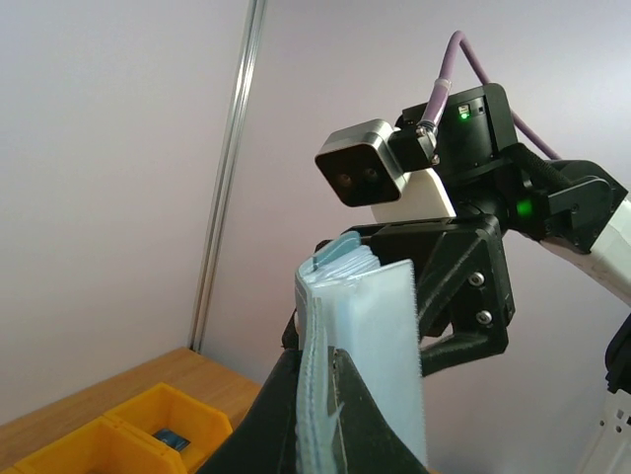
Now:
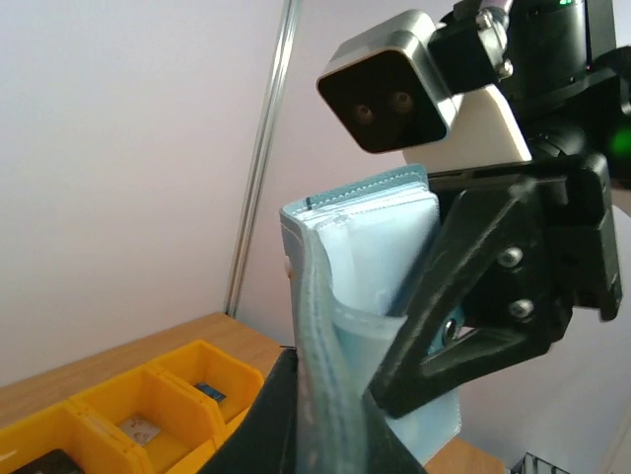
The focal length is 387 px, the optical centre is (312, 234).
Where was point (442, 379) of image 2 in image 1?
on the gripper
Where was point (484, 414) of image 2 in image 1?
[452, 440]
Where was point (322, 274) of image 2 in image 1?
moved
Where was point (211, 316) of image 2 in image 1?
[174, 353]
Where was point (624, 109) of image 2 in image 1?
moved
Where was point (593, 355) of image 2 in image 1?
[551, 377]
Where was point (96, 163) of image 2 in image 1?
[46, 204]
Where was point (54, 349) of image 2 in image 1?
out of view
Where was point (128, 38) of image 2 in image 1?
[80, 75]
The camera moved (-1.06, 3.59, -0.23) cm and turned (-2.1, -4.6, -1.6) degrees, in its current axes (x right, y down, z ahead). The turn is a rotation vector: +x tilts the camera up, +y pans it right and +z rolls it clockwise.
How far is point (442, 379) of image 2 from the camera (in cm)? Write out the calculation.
Same point in image 1: it moves with the camera, so can't triangulate
Depth ≈ 11.7 cm
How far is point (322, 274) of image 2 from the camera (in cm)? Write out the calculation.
Same point in image 1: it moved, so can't triangulate
Depth ≈ 10.1 cm
